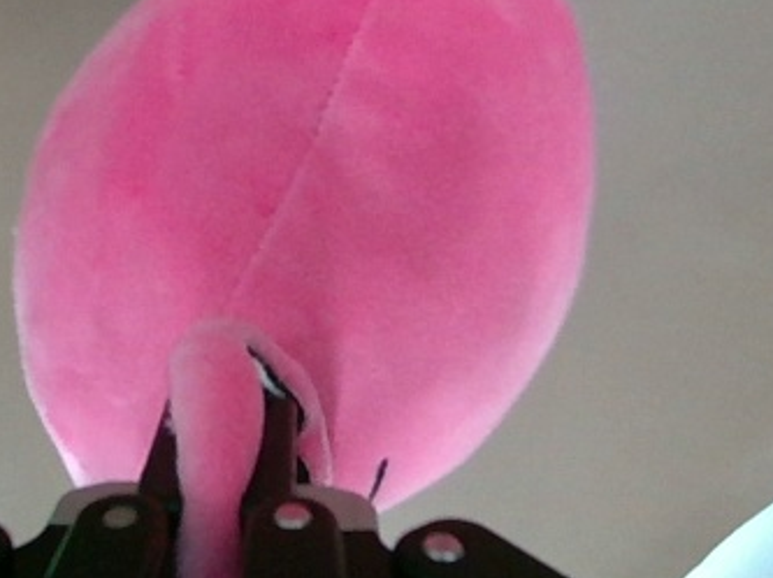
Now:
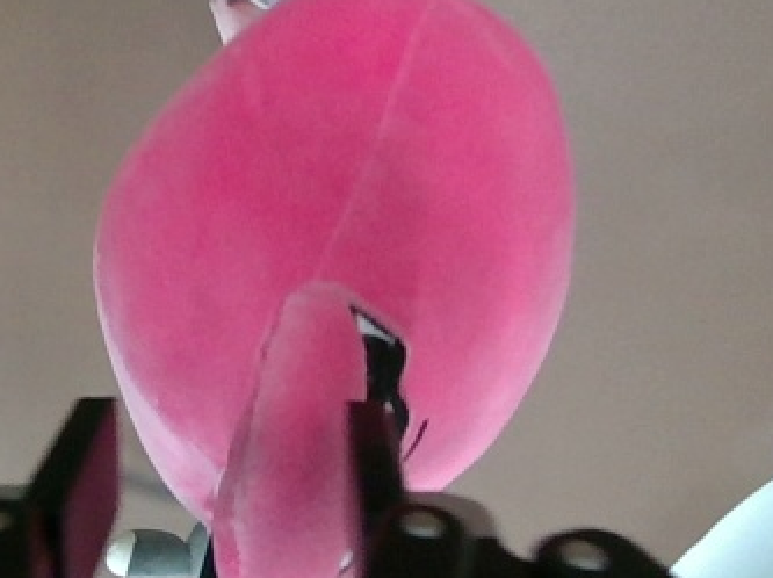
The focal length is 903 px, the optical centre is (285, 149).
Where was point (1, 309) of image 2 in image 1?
[5, 328]
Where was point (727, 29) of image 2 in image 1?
[720, 61]
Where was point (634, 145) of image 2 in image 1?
[630, 173]
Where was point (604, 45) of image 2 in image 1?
[600, 76]
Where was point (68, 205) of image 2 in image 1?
hidden
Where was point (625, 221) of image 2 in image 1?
[622, 248]
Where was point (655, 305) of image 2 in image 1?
[652, 330]
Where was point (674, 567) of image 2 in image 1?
out of view
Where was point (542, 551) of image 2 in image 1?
on the gripper
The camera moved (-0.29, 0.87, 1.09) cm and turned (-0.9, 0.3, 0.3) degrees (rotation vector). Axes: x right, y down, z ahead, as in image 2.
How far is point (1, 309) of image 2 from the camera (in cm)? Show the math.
In image 1: (5, 328)
Lens distortion: small
Without the rotation = (5, 328) rotated by (0.9, -0.3, -0.3) degrees = (2, 315)
Disparity in y = 315 − 309 = 6 px, too small to triangulate
Estimated depth ≈ 92.3 cm
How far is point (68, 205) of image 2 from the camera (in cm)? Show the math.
In image 1: hidden, so can't triangulate
Estimated depth ≈ 78.7 cm
